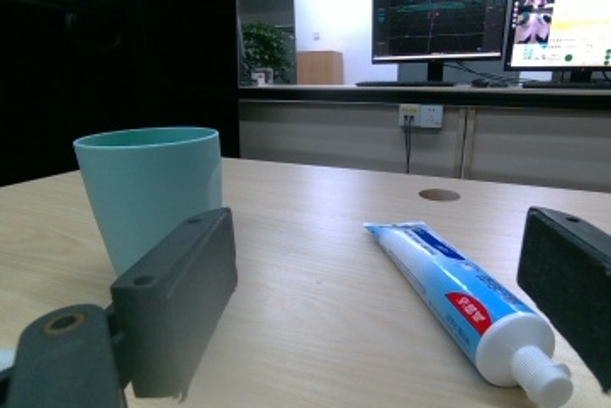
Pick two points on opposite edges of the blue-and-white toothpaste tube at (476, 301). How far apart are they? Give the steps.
Actual size ≈ 3.4 cm
Endpoints: (448, 330), (496, 282)
Size in the image = √((496 - 448)² + (330 - 282)²) = 68 px
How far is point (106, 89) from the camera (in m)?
1.277
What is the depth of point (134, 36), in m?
1.239
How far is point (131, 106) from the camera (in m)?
1.343
